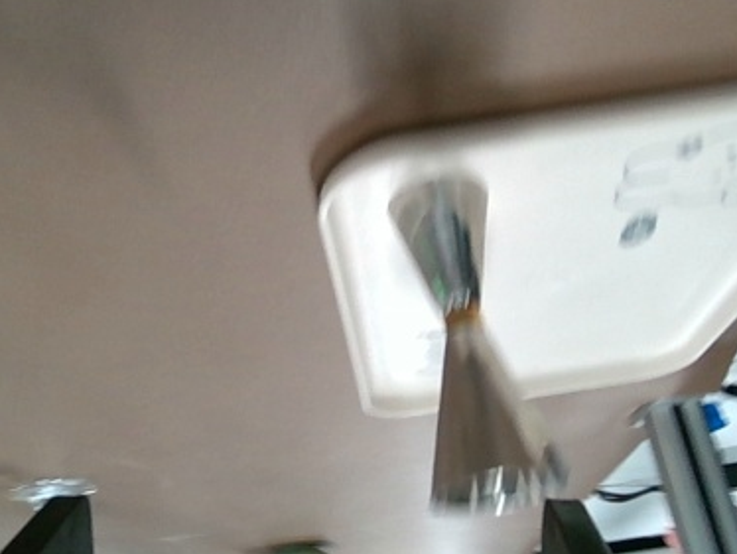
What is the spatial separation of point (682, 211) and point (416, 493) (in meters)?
0.600

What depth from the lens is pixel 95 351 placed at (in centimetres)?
39.7

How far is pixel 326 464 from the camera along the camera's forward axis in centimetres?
68.4

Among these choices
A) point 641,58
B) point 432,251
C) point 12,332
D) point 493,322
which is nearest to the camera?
point 641,58

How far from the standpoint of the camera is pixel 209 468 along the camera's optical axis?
64.4 cm

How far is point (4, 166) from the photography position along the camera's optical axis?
252mm

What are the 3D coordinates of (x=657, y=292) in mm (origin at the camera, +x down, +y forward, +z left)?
(8, 420, -159)

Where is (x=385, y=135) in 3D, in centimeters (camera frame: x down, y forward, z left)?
(-4.9, 26.3, -0.6)

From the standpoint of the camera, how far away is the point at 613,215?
0.333 meters

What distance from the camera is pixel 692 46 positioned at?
0.243 metres

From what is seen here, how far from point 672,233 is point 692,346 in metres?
0.164

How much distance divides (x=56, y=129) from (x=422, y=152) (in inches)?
4.71

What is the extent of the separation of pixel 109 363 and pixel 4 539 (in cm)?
50.1

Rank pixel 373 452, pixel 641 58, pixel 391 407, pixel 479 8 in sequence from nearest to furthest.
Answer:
pixel 479 8 < pixel 641 58 < pixel 391 407 < pixel 373 452

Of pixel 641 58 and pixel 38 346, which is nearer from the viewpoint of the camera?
pixel 641 58

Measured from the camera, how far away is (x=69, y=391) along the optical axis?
442mm

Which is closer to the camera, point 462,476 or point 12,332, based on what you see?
point 462,476

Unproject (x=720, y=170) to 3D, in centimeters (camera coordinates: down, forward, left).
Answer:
(-4.4, 31.0, -14.3)

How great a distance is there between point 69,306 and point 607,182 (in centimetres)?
24.2

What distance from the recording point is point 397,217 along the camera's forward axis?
1.000 feet

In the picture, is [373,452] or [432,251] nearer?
[432,251]

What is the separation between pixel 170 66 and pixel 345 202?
3.39 inches

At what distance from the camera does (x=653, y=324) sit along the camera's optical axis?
0.467 meters
